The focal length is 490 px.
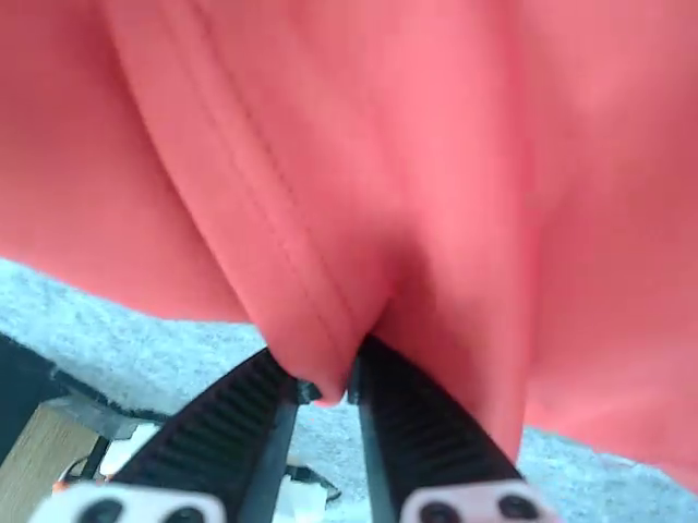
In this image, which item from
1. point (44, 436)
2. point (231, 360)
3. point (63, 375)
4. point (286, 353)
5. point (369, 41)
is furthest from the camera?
point (44, 436)

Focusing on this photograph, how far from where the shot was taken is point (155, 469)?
8.3cm

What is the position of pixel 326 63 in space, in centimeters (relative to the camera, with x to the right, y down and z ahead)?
(-0.6, -3.3, 8.3)

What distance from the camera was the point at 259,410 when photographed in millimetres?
99

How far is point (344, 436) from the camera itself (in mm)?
202

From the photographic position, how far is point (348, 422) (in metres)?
0.191

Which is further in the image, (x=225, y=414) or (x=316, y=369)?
(x=316, y=369)

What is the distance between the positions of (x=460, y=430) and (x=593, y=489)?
0.146 meters

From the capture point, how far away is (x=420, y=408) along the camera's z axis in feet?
0.330

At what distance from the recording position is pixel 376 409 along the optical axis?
0.333 ft

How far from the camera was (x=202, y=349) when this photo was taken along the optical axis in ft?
0.545

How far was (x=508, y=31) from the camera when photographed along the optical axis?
0.072 m

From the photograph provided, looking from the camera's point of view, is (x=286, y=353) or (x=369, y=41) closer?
(x=369, y=41)

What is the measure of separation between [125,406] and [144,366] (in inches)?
1.82

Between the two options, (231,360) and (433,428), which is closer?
(433,428)

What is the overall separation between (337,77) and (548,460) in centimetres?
16.7

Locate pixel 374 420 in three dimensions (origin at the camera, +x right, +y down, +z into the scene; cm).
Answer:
(0.3, 3.2, 9.9)

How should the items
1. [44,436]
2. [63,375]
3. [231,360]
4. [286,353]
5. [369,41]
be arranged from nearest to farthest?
[369,41]
[286,353]
[231,360]
[63,375]
[44,436]

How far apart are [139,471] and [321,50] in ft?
0.253

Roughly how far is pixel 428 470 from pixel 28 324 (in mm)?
155

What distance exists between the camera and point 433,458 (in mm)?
87

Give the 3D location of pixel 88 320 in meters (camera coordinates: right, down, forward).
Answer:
(-0.090, 0.020, 0.164)

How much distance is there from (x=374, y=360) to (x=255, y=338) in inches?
2.02
